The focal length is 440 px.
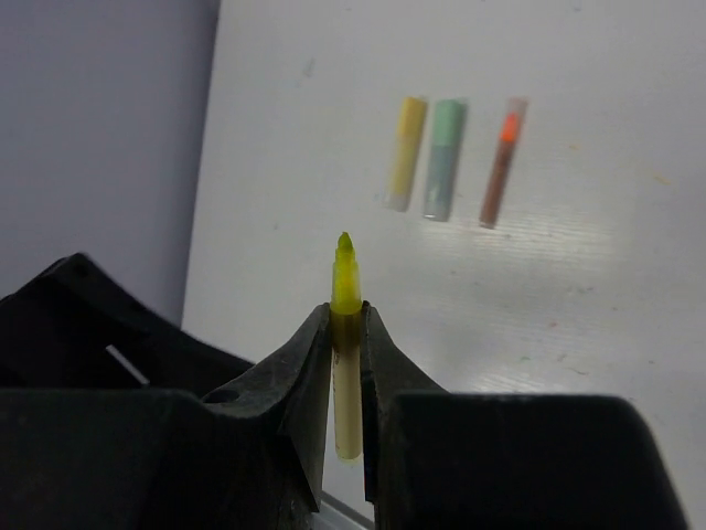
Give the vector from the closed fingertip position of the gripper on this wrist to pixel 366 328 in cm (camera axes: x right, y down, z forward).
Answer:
(0.7, 0.0, -3.0)

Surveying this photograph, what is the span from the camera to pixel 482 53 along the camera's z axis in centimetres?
42.0

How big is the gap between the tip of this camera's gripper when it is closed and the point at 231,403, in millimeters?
80

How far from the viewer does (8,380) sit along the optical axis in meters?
0.192

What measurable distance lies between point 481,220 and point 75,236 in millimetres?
597

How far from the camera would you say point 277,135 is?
61.2 cm

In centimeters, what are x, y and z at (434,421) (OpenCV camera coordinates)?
(0.5, 1.2, 3.3)

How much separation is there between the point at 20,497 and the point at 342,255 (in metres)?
0.106

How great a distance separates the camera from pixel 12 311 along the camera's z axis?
198 mm

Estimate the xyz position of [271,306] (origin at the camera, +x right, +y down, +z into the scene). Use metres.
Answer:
(-0.124, 0.060, 0.598)

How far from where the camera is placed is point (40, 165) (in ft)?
1.995

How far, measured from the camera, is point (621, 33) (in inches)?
13.54

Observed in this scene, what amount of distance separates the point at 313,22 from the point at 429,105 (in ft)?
0.789

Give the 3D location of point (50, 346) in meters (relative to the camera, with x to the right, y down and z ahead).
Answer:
(-0.150, 0.040, 0.207)

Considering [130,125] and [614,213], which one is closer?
[614,213]

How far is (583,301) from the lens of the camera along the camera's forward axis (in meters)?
0.351

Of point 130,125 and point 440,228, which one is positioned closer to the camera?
point 440,228

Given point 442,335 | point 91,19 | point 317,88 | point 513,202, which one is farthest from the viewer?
point 91,19

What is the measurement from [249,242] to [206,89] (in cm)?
34.4

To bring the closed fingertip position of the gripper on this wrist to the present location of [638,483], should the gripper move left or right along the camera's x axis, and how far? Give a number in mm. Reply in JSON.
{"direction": "right", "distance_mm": 24}

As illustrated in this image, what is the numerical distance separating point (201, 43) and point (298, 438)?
860 mm

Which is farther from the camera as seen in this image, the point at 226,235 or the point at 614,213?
the point at 226,235

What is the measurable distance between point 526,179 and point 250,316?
42.1 cm

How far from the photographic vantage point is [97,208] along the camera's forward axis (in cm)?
66.9

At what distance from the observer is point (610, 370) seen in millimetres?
336

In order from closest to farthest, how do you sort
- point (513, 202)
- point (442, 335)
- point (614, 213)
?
point (614, 213) → point (513, 202) → point (442, 335)

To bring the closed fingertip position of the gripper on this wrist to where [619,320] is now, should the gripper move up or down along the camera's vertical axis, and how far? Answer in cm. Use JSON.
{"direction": "down", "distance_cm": 2.7}
